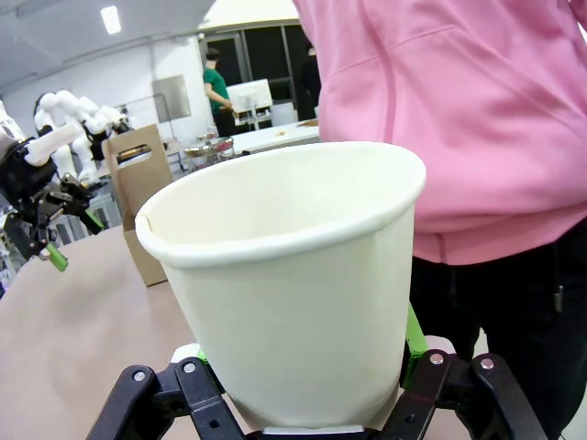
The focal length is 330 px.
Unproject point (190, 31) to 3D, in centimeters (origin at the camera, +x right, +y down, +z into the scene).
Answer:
(-191.0, -362.4, 526.9)

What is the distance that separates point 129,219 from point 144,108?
19.185ft

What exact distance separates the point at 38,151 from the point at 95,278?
286 mm

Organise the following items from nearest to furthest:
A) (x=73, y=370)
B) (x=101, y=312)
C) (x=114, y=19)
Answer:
(x=73, y=370)
(x=101, y=312)
(x=114, y=19)

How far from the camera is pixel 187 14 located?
421.4 cm

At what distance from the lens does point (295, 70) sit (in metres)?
6.046

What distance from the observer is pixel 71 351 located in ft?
1.124

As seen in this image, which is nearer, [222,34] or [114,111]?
[114,111]

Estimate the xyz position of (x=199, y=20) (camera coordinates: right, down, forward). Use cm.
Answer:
(-157.5, -346.3, 471.9)

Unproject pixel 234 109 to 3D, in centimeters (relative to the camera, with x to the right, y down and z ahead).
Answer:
(-85.5, -170.3, 460.3)

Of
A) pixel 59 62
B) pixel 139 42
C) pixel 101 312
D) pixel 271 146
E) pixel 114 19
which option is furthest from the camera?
pixel 139 42

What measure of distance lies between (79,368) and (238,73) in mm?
6266

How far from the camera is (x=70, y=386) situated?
28.5cm

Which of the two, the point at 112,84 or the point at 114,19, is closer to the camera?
the point at 114,19

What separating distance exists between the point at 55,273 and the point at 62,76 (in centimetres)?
605.5

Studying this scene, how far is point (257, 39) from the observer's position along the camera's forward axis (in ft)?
18.574

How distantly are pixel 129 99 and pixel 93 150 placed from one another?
3519mm

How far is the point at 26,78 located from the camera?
4.065 m

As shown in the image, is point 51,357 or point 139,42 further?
point 139,42

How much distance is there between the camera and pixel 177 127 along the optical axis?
18.637 feet

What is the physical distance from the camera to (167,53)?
5245mm

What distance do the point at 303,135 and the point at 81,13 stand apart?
328.8cm

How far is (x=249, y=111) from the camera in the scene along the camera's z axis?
4774 millimetres
